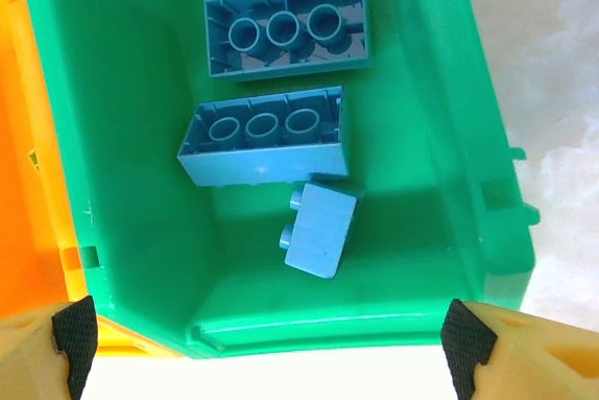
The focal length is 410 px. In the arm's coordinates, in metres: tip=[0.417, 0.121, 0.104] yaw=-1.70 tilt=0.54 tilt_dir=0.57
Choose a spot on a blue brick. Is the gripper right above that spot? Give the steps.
Blue brick: pixel (312, 243)
Going straight down, the gripper lands at: (324, 259)
Error right in the image: about -0.005 m
Error up in the image: about 0.005 m
Image right, in the arm's axes = (cos(yaw), sin(yaw)) = (cos(-1.70), sin(-1.70)) = (-0.129, -0.992)
Image up, in the arm's axes = (-sin(yaw), cos(yaw)) = (0.992, -0.129)
Move = error right * image right + error up * image up = -0.005 * (-0.129, -0.992) + 0.005 * (0.992, -0.129) = (0.006, 0.004) m
Target = tip + move = (0.417, 0.121) + (0.006, 0.004) = (0.423, 0.125) m
Length of the move = sqrt(0.006^2 + 0.004^2) = 0.007 m
Lined up (within 0.02 m)? 0.007 < 0.02, so yes
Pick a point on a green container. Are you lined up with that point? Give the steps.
Green container: pixel (185, 267)
Going straight down, the gripper lands at: (324, 259)
Error right in the image: about -0.055 m
Error up in the image: about -0.007 m
Image right, in the arm's axes = (cos(yaw), sin(yaw)) = (cos(-1.70), sin(-1.70)) = (-0.129, -0.992)
Image up, in the arm's axes = (-sin(yaw), cos(yaw)) = (0.992, -0.129)
Move = error right * image right + error up * image up = -0.055 * (-0.129, -0.992) + (-0.007) * (0.992, -0.129) = (0.000, 0.055) m
Target = tip + move = (0.417, 0.121) + (0.000, 0.055) = (0.417, 0.176) m
Length of the move = sqrt(0.000^2 + 0.055^2) = 0.055 m
Lined up (within 0.02 m)? 0.055 >= 0.02, so no
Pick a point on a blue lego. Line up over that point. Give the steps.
Blue lego: pixel (303, 27)
Going straight down, the gripper lands at: (324, 259)
Error right in the image: about -0.012 m
Error up in the image: about 0.087 m
Image right, in the arm's axes = (cos(yaw), sin(yaw)) = (cos(-1.70), sin(-1.70)) = (-0.129, -0.992)
Image up, in the arm's axes = (-sin(yaw), cos(yaw)) = (0.992, -0.129)
Move = error right * image right + error up * image up = -0.012 * (-0.129, -0.992) + 0.087 * (0.992, -0.129) = (0.088, 0.001) m
Target = tip + move = (0.417, 0.121) + (0.088, 0.001) = (0.505, 0.122) m
Length of the move = sqrt(0.088^2 + 0.001^2) = 0.088 m
Already lined up (within 0.02 m)? 0.088 >= 0.02, so no
